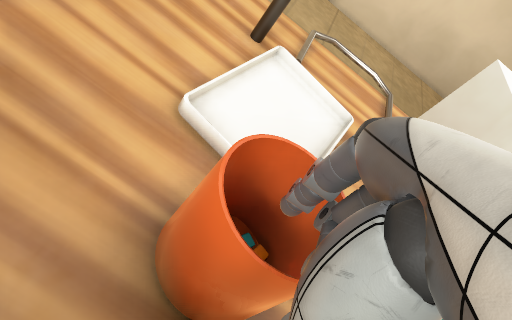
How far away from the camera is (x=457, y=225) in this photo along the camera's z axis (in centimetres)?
6.7

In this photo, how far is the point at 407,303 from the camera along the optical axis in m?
0.08

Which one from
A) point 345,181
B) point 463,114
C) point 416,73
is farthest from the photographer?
point 416,73

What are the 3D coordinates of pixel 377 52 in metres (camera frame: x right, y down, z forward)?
(1.025, -0.907, 3.021)

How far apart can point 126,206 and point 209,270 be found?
0.10m

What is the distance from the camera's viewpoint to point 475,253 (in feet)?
0.20

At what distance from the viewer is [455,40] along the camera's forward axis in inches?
116.05

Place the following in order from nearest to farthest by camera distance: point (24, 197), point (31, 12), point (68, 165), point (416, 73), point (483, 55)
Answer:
point (24, 197), point (68, 165), point (31, 12), point (483, 55), point (416, 73)

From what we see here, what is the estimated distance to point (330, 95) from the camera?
1.646 ft

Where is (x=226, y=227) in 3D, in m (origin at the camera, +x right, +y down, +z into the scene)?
(-0.015, 0.035, 0.187)

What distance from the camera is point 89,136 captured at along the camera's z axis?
29.4cm

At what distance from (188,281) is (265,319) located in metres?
0.10

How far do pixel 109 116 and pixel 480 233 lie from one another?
1.009ft

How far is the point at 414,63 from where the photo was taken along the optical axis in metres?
3.17

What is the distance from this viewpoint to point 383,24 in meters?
3.04

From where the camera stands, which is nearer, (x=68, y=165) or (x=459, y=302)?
(x=459, y=302)

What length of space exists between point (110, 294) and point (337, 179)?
17.5cm

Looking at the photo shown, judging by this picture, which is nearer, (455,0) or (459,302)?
(459,302)

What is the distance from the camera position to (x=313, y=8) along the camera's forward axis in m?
2.80

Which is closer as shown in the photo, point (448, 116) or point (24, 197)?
point (24, 197)

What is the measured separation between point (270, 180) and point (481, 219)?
218 millimetres

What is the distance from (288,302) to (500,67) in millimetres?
1043

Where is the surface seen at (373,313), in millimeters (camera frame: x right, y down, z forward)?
(26, 35, 81)
